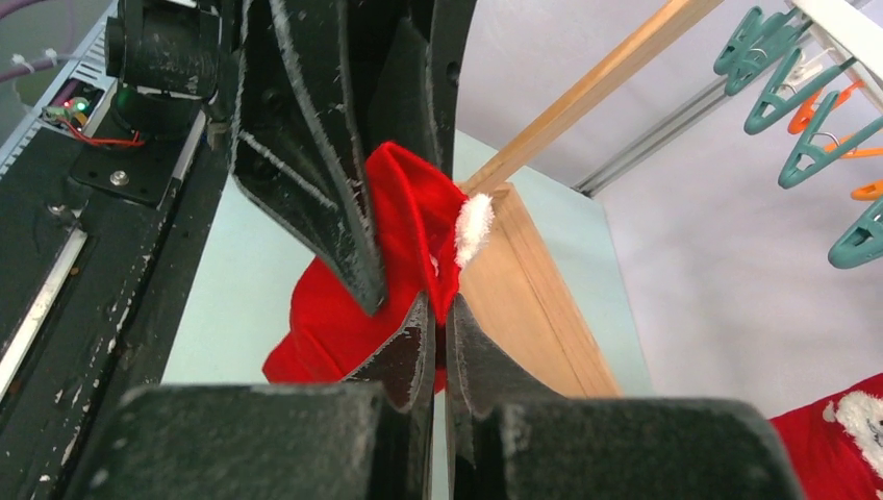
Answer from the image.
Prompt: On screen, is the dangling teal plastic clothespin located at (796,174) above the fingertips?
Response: yes

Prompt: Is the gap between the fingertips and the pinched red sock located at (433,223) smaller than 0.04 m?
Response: yes

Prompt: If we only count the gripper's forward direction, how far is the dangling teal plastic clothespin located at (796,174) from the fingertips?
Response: 0.132 m

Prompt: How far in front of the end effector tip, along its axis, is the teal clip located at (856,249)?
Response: 0.066 m

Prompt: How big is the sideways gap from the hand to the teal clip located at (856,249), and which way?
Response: right by 0.219 m

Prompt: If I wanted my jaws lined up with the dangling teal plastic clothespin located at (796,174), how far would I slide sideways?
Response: right by 0.223 m

